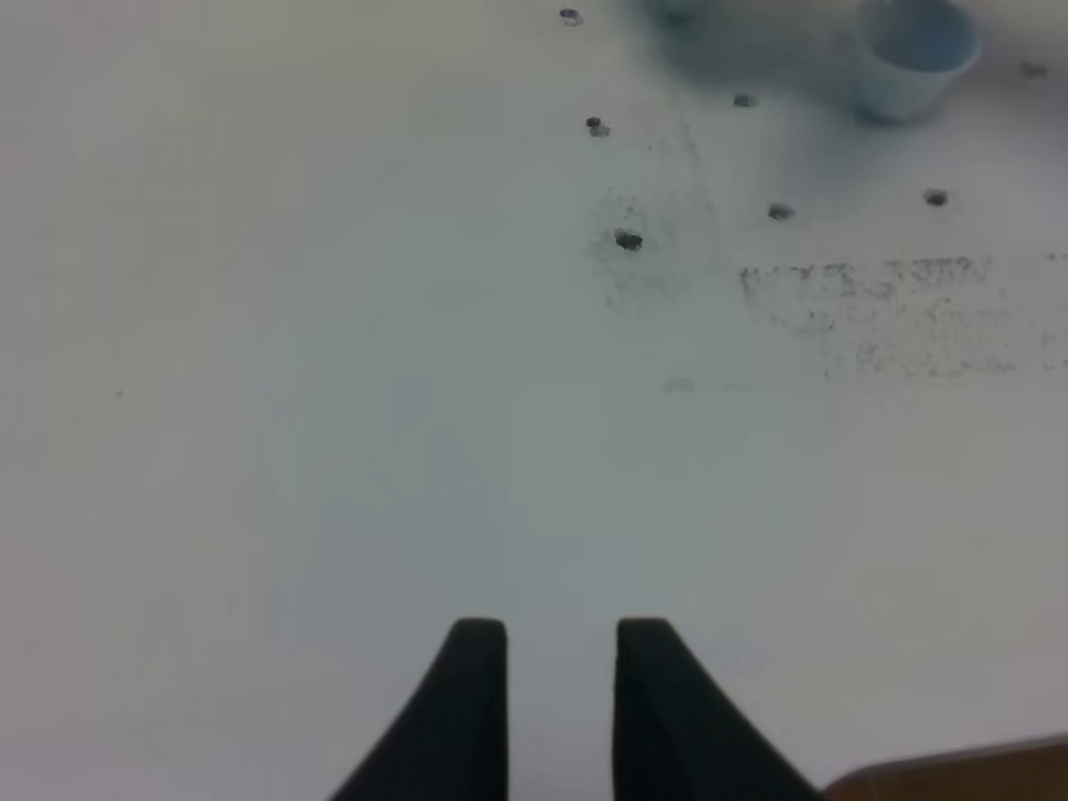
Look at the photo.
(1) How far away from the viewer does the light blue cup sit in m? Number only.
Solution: 0.459
